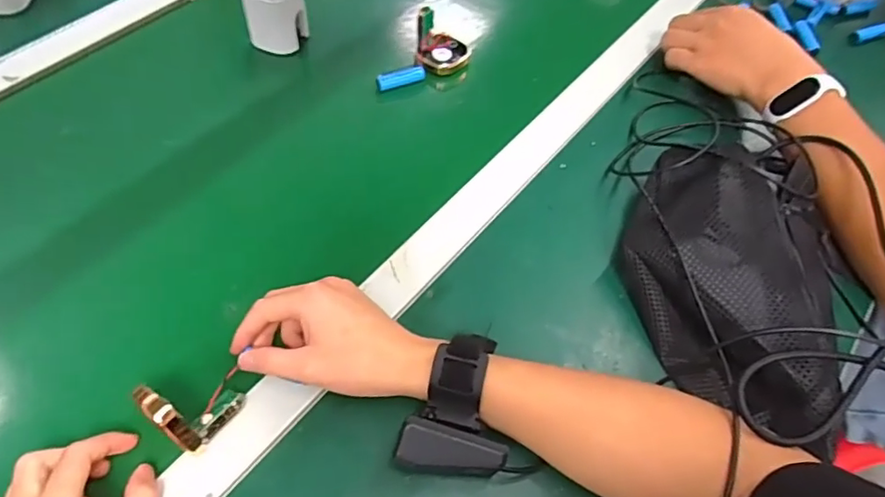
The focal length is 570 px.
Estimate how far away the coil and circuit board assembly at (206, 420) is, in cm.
37.5
